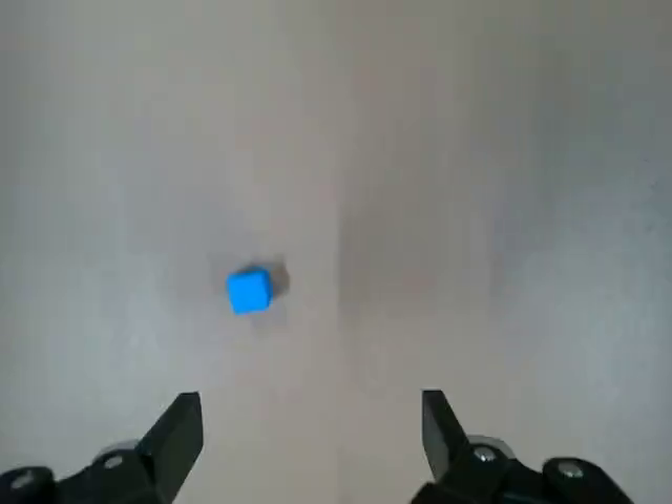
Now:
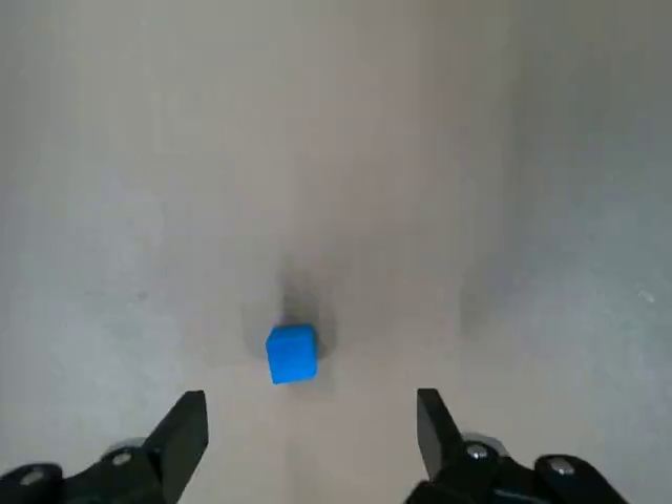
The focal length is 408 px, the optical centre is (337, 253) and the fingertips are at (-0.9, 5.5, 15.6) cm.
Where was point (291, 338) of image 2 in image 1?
[247, 281]
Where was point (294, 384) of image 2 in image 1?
[252, 314]
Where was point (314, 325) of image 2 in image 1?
[269, 271]
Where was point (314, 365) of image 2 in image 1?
[267, 301]
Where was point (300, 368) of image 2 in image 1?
[253, 298]
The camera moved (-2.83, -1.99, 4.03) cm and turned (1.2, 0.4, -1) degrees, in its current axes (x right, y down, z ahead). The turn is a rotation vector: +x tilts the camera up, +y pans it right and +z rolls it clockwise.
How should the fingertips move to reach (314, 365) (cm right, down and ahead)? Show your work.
In image 1: (267, 301)
Lens distortion: small
Corrected for the turn = (267, 301) rotated by (-1.2, -0.4, 1) degrees = (263, 308)
Parallax in y = 308 - 365 = -57 px
Pixels from centre = 308 - 253 = 55 px
Depth = (focal length * move down - pixels from centre * move ahead) / parallax = (408 * (-1.99) - 55 * 4.03) / (-57) = (-811.92 - 221.65) / (-57) = -1033.57 / (-57) = 18.1 cm
Right of the camera = (x - centre x) * depth / focal length = (314 - 337) * 18.1 / 408 = -1.0 cm
Down from the camera = (y - centre y) * depth / focal length = (365 - 253) * 18.1 / 408 = 5.0 cm
Offset = (right, down, depth) - fingertips = (-1.0, 5.0, 18.1) - (-0.9, 5.5, 15.6) = (-0.1, -0.5, 2.5) cm
Would closing now pinch that exact spot? no
